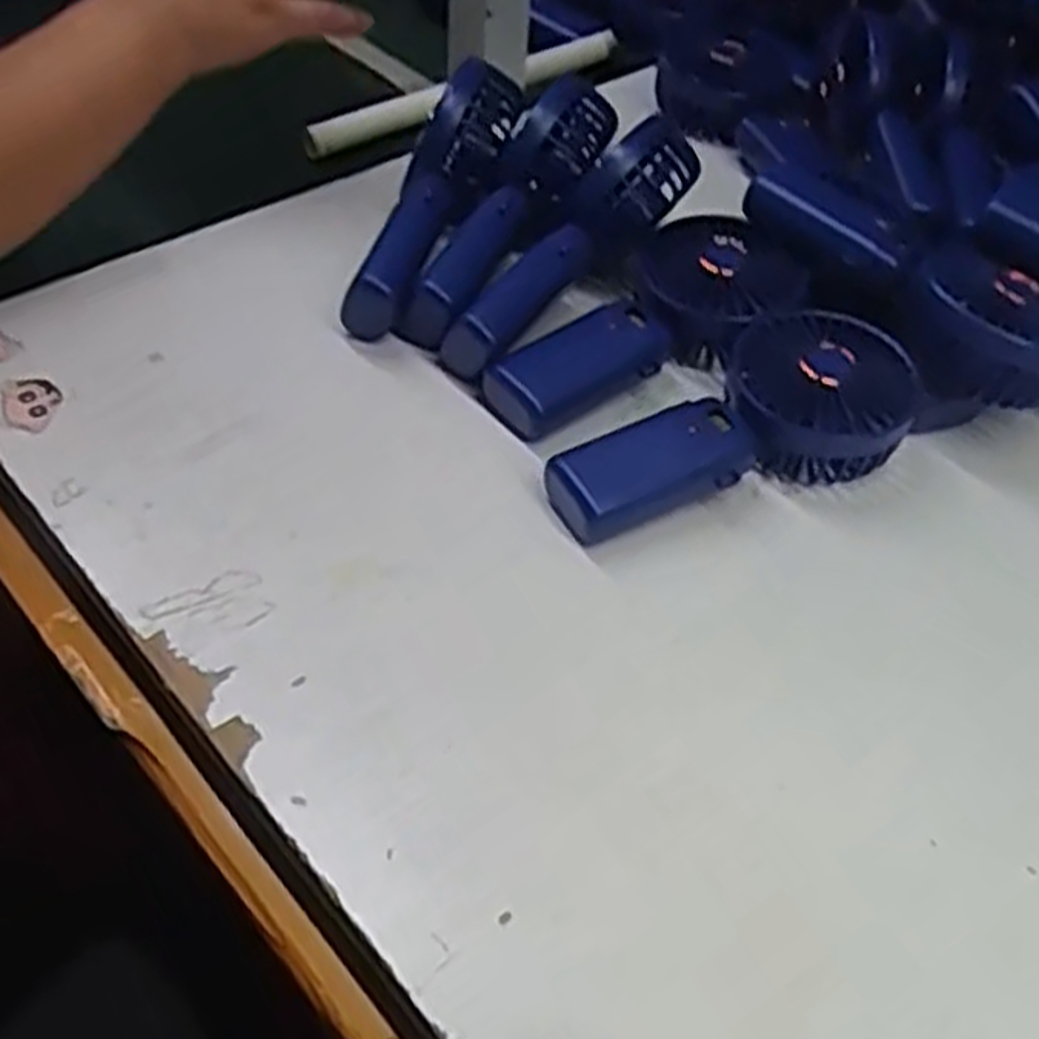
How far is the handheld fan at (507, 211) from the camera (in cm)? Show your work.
Edges: (595, 90), (409, 340)
Physical size ~ 16.1 cm
Size in pixels = sqrt((595 - 409)**2 + (340 - 90)**2) = 312 px
Focal length ~ 1110 px
Depth = focal length * physical size / size in pixels = 1110 * 16.1 / 312 = 57.3 cm
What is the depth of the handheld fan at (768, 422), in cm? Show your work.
Edges: (546, 465), (916, 370)
Physical size ~ 17.4 cm
Size in pixels = sqrt((916 - 546)**2 + (465 - 370)**2) = 382 px
Depth = focal length * physical size / size in pixels = 1110 * 17.4 / 382 = 50.6 cm
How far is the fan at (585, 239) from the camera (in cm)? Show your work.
Edges: (447, 372), (683, 136)
Physical size ~ 16.8 cm
Size in pixels = sqrt((683 - 447)**2 + (372 - 136)**2) = 334 px
Depth = focal length * physical size / size in pixels = 1110 * 16.8 / 334 = 55.8 cm
